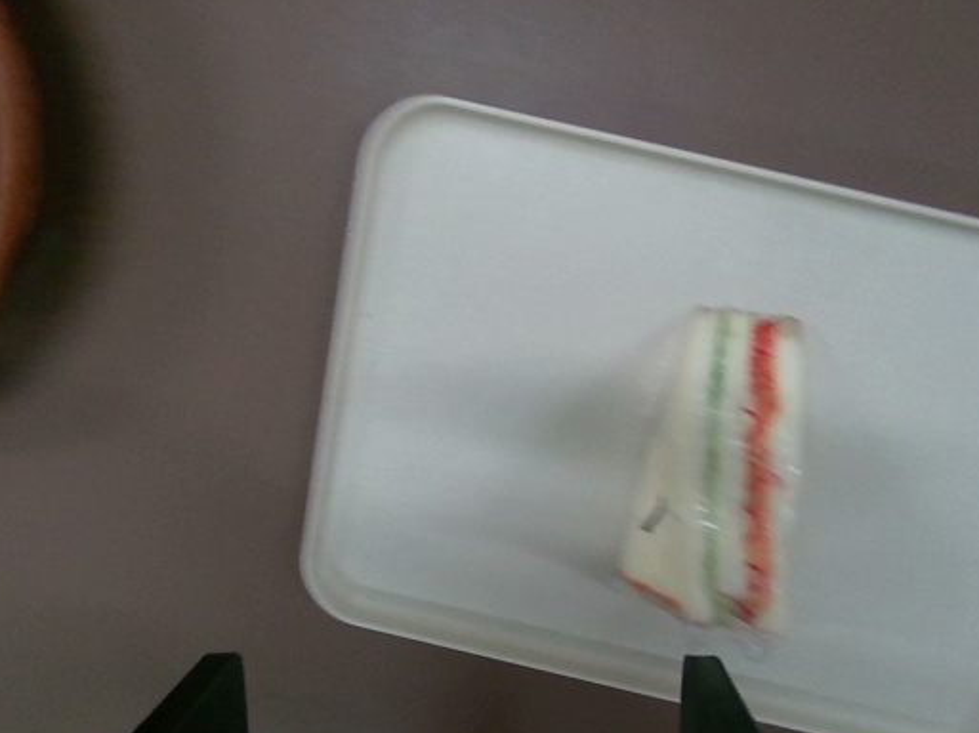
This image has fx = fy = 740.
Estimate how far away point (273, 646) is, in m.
0.411
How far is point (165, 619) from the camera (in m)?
0.413
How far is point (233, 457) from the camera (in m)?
0.382
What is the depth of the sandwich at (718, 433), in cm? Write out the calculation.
Actual span ≈ 15.7 cm
Opposite edges: (696, 623), (733, 312)
Span in pixels = √((733 − 696)² + (623 − 312)²) = 313 px
Distance = focal length × actual span / span in pixels = 740 × 15.7 / 313 = 37.1 cm
